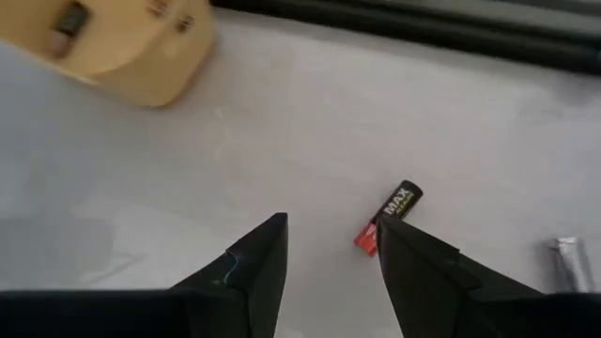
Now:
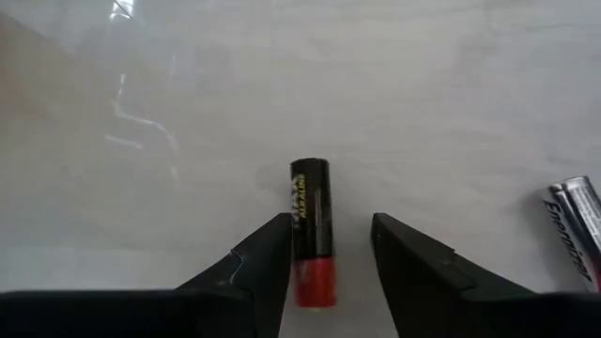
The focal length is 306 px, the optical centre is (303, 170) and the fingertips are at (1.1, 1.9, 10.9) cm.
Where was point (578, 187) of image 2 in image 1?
[573, 243]
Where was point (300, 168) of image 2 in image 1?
[408, 186]
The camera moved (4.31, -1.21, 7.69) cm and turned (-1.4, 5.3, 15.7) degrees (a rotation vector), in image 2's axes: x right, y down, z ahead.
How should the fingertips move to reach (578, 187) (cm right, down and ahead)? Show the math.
In image 1: (573, 243)
Lens distortion: small
Corrected for the turn = (573, 243) rotated by (1.4, -5.3, -15.7) degrees = (534, 164)
Disparity in x = 534 - 578 = -44 px
Pixels from centre = 534 - 303 = 231 px
Depth = (focal length * move right - pixels from centre * move ahead) / disparity = (306 * 4.31 - 231 * 7.69) / (-44) = (1318.86 - 1776.39) / (-44) = -457.53 / (-44) = 10.4 cm
Right of the camera: about 9.5 cm
Down from the camera: about 0.6 cm
Offset = (right, down, depth) - fingertips = (9.5, 0.6, 10.4) - (1.1, 1.9, 10.9) = (8.4, -1.3, -0.5) cm
Between the fingers? no
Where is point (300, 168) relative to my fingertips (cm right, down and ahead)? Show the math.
In image 1: (408, 186)
Lens distortion: small
Corrected for the turn = (408, 186) rotated by (1.4, -5.3, -15.7) degrees = (377, 154)
Disparity in x = 377 - 300 = 77 px
Pixels from centre = 377 - 303 = 74 px
Depth = (focal length * move right - pixels from centre * move ahead) / disparity = (306 * 4.31 - 74 * 7.69) / 77 = (1318.86 - 569.06) / 77 = 749.8 / 77 = 9.7 cm
Right of the camera = (x - centre x) * depth / focal length = (300 - 303) * 9.7 / 306 = -0.1 cm
Down from the camera = (y - centre y) * depth / focal length = (168 - 170) * 9.7 / 306 = -0.1 cm
Offset = (right, down, depth) - fingertips = (-0.1, -0.1, 9.7) - (1.1, 1.9, 10.9) = (-1.2, -2.0, -1.2) cm
Between the fingers? no
